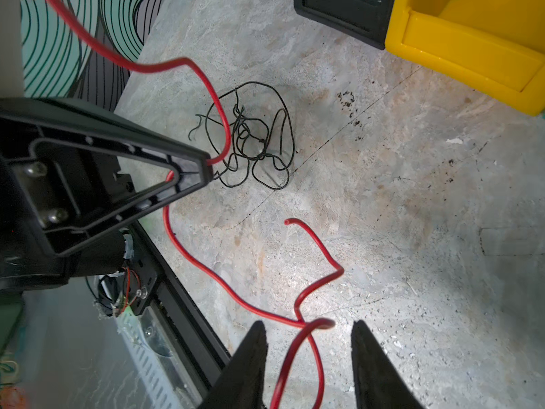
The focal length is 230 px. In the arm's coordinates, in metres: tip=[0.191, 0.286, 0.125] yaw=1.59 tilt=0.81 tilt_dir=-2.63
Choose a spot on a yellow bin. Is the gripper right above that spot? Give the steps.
Yellow bin: pixel (514, 47)
Going straight down, the gripper lands at: (367, 293)
Offset right in the image ≈ 0.109 m
Offset up in the image ≈ 0.144 m
Image right, in the arm's axes = (cos(yaw), sin(yaw)) = (cos(1.59), sin(1.59)) = (-0.019, 1.000)
Image up, in the arm's axes = (-sin(yaw), cos(yaw)) = (-1.000, -0.019)
Move = offset right × image right + offset up × image up = 0.109 × (-0.019, 1.000) + 0.144 × (-1.000, -0.019) = (-0.146, 0.106) m
Goal = tip + move = (0.191, 0.286) + (-0.146, 0.106) = (0.045, 0.392) m
Length of the move = √((-0.146)² + 0.106²) = 0.180 m
Lined up (within 0.02 m)? 0.180 ≥ 0.02, so no
